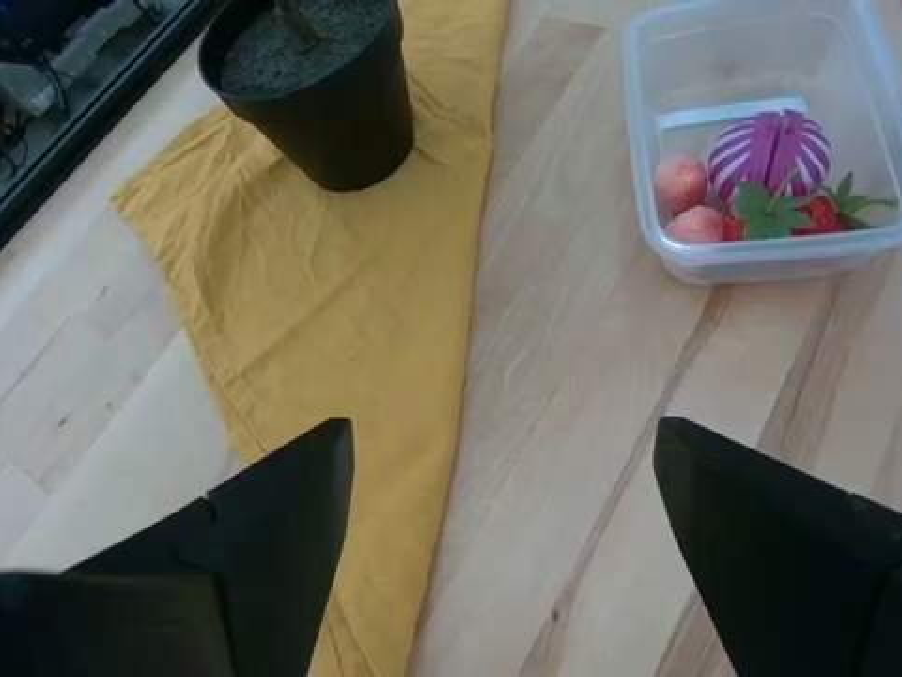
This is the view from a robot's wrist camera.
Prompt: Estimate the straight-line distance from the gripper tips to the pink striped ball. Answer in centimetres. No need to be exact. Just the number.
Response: 26

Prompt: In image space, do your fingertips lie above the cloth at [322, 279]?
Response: no

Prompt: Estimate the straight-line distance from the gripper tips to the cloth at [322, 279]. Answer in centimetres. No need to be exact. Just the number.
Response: 29

